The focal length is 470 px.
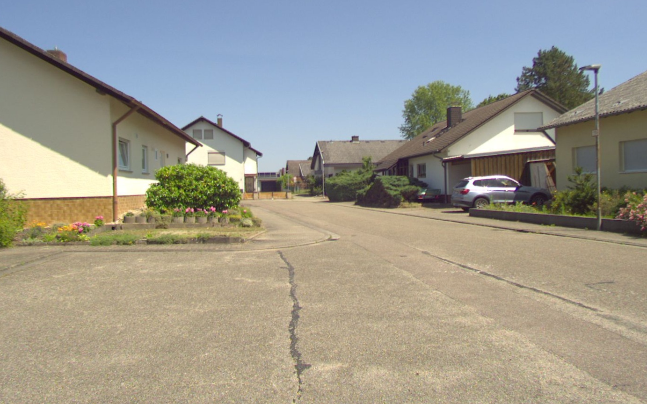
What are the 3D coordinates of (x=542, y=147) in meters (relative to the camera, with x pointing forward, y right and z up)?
(29.70, 13.56, 3.34)

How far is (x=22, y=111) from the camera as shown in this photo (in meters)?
14.5

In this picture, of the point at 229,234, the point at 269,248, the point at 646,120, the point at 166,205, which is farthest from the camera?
the point at 646,120

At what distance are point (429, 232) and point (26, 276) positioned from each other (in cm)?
1083

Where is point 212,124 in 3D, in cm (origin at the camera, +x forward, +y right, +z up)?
(5267, -1275, 870)

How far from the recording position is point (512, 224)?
17.0 meters

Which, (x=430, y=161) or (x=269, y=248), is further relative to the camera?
(x=430, y=161)

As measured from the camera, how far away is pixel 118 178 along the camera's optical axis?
51.3ft

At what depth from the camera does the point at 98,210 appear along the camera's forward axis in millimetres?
14882

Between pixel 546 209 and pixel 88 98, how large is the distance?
18.2 metres

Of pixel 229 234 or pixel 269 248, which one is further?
pixel 229 234

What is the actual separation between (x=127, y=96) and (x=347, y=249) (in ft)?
27.8

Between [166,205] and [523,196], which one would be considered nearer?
[166,205]

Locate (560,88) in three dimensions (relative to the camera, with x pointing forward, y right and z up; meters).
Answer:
(55.29, 27.46, 12.88)

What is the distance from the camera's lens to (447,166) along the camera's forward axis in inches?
1151

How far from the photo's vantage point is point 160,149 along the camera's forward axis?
2188cm

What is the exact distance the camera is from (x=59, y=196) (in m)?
14.7

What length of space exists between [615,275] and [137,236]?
10.7 metres

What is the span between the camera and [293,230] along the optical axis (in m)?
16.2

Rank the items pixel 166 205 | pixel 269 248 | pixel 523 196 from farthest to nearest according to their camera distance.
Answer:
pixel 523 196 → pixel 166 205 → pixel 269 248

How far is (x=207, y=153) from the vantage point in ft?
175

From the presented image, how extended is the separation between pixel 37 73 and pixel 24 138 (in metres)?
2.09

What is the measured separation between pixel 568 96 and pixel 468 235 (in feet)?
156
